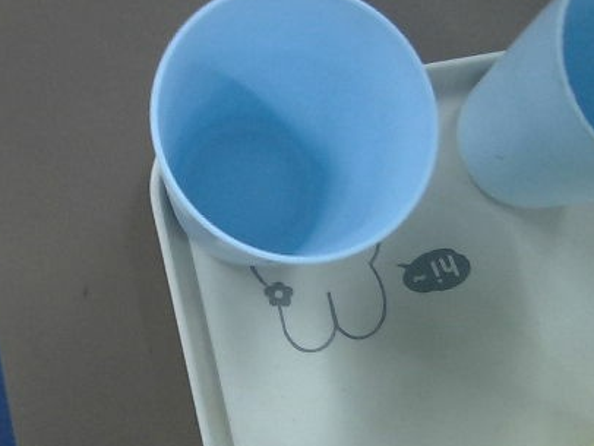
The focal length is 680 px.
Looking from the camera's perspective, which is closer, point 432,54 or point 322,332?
point 322,332

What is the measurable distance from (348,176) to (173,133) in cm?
6.2

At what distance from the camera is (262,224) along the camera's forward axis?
256mm

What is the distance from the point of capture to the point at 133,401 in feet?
0.774

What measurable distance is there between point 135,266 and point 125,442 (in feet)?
0.206

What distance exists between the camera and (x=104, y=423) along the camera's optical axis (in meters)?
0.232

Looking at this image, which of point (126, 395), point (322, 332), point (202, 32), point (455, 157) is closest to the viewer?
point (202, 32)

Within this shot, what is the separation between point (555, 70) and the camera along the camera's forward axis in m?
0.201

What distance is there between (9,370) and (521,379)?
0.635ft

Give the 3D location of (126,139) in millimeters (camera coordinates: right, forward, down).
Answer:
(-64, 255, -32)

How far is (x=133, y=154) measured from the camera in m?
0.254

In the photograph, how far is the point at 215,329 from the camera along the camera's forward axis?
24.7cm

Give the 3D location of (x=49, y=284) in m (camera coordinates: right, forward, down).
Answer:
(-0.089, 0.237, 0.022)

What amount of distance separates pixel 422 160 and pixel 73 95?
0.452 feet

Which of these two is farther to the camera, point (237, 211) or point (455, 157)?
point (455, 157)

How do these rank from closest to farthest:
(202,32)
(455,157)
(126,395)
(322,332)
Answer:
(202,32) < (126,395) < (322,332) < (455,157)

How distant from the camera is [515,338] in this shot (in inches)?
10.85

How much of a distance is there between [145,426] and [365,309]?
0.093 metres

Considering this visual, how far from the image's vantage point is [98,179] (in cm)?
24.9

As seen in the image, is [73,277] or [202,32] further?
[73,277]

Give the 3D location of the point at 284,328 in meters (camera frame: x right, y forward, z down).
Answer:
(-0.005, 0.254, 0.039)

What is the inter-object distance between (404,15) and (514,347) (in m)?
0.143

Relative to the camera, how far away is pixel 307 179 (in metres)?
0.259
